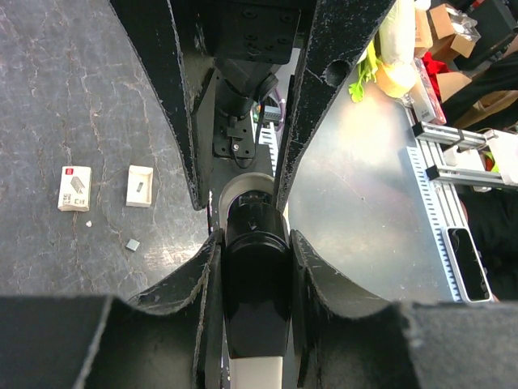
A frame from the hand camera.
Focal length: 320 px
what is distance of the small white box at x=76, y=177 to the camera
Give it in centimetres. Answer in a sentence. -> The camera sees the small white box at x=76, y=177 at a depth of 38.4 centimeters.
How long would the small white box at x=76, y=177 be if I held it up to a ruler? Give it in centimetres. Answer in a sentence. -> The span of the small white box at x=76, y=177 along its longest direction is 5.4 centimeters.
